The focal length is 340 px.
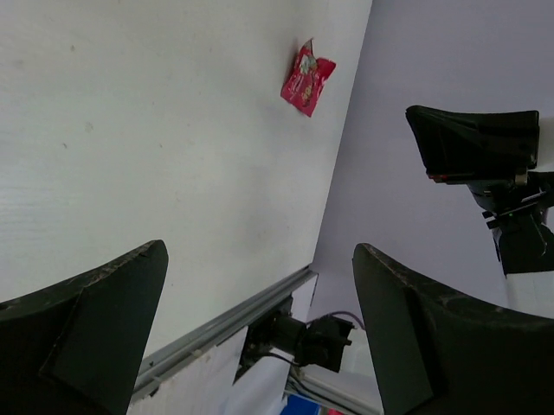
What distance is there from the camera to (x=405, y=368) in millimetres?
91

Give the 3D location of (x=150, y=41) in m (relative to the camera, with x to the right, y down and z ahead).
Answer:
(-0.085, -0.120, 0.238)

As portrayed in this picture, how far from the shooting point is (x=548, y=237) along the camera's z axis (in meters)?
0.39

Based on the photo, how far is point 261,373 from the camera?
0.69 metres

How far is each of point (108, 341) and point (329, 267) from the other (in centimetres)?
81.6

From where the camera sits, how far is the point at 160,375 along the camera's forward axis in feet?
1.17

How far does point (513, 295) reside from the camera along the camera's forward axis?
1.367ft

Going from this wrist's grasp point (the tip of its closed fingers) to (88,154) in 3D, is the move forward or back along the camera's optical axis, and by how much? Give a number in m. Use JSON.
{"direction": "forward", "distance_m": 0.068}

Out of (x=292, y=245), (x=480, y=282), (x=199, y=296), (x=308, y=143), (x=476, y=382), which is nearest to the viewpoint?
(x=476, y=382)

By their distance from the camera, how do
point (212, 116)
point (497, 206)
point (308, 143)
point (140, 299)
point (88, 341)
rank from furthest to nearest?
point (308, 143)
point (497, 206)
point (212, 116)
point (140, 299)
point (88, 341)

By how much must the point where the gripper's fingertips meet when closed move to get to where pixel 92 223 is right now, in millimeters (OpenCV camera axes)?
(-117, -8, 82)

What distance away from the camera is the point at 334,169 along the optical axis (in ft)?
2.82

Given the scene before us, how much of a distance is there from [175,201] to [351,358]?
41.5 cm

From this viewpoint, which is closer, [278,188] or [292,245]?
[278,188]

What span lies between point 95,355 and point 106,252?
175 millimetres

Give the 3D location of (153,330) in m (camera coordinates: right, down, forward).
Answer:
(-0.112, 0.115, 0.325)

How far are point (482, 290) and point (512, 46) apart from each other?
1.720 feet

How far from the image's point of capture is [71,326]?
8.0cm

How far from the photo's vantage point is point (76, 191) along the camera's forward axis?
0.22 metres

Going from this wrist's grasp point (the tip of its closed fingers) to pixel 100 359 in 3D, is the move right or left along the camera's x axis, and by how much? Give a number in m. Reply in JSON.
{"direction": "left", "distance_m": 0.042}

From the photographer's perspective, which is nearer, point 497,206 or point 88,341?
point 88,341

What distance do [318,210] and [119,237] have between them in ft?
1.84

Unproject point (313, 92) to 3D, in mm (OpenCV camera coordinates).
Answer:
(65, -177, 508)

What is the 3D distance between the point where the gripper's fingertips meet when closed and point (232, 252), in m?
0.29

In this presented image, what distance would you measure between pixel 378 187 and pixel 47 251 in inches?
29.04

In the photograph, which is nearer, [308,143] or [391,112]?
[308,143]

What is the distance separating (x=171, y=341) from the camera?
0.36 m
